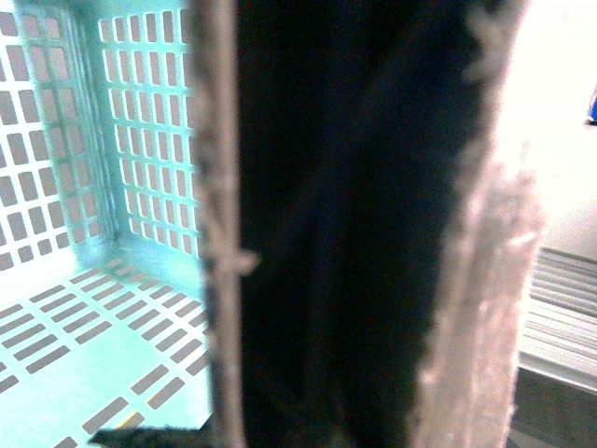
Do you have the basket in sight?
Yes

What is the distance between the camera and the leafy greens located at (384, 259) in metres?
Not in this picture

